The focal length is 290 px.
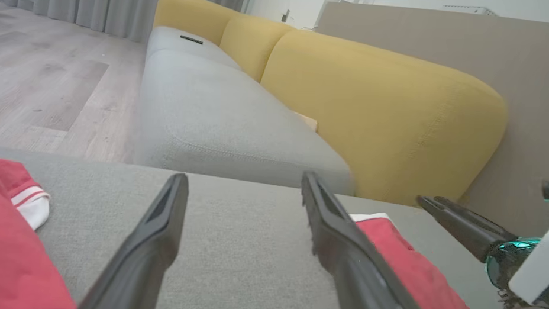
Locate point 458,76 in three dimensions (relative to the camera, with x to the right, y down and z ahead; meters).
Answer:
(0.470, -0.202, 0.786)

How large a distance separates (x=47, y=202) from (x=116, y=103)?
1.37 m

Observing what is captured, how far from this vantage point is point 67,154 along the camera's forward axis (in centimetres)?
90.9

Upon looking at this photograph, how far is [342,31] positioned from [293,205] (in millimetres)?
1459

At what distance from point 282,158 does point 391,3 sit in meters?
1.50

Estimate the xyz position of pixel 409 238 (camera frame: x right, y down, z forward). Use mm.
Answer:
(214, 134, 481)

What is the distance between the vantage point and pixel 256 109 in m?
0.91

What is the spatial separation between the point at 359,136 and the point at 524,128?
423 millimetres

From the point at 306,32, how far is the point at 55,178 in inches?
54.75

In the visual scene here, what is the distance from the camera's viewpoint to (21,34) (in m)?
1.89

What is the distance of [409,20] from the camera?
1.24m

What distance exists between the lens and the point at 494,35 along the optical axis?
93.4 cm

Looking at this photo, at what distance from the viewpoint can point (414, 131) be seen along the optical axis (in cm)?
77.7

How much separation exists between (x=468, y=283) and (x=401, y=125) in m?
0.46

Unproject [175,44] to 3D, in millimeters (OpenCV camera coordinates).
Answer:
(-550, -616, 1567)

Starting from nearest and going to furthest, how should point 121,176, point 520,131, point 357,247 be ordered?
1. point 357,247
2. point 121,176
3. point 520,131

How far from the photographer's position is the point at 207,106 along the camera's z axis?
0.76 metres

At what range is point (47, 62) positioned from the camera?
1.60 metres

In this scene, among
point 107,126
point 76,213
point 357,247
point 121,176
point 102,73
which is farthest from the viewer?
point 102,73

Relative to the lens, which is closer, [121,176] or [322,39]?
[121,176]

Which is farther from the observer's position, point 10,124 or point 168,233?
point 10,124

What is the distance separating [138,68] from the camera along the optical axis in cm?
219.7

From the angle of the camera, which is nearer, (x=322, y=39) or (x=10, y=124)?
(x=10, y=124)
